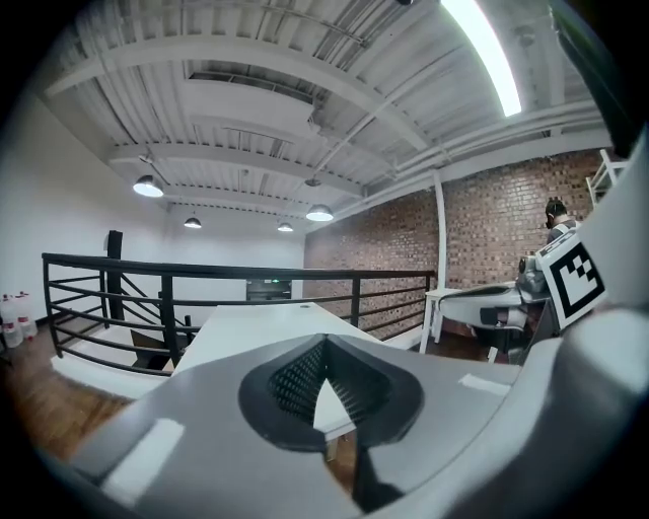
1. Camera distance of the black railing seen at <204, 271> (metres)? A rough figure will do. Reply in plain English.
About 0.8 m.
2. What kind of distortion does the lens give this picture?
It has a strong fisheye distortion that makes straight lines look curved.
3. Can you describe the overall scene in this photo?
This is a wide, fisheye view of an indoor loft-like space with white walls, a brick wall and an exposed white ceiling with beams and pipes. A dark railing runs across the middle, with pale tables and a dark mesh chair back in front of it. A person is at the right side, near a black-and-white square marker.
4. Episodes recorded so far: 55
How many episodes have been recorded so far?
55 episodes
